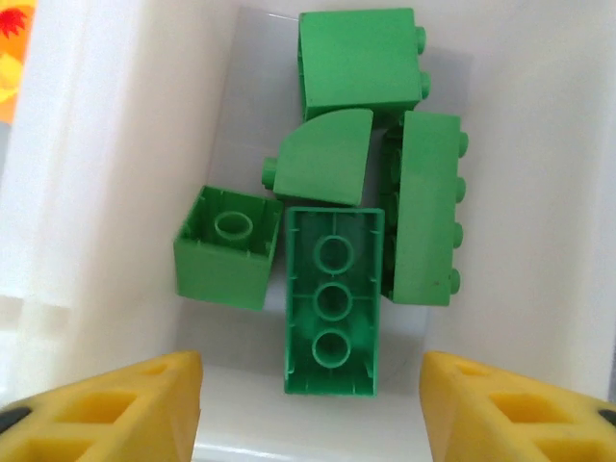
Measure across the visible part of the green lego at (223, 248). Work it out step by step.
Real size ≈ 4.0 cm
Endpoints: (213, 301), (235, 193)
Size in the image = sqrt((235 - 213)^2 + (301 - 193)^2) = 110 px
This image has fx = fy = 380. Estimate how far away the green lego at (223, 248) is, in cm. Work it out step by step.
Distance = focal length * real size / size in the image = 380 * 4.0 / 110 = 13.8 cm
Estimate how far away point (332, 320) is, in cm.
12.5
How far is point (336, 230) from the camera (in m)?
0.129
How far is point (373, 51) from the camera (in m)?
0.122
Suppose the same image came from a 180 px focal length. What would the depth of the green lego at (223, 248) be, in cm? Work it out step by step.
Distance = focal length * real size / size in the image = 180 * 4.0 / 110 = 6.5 cm
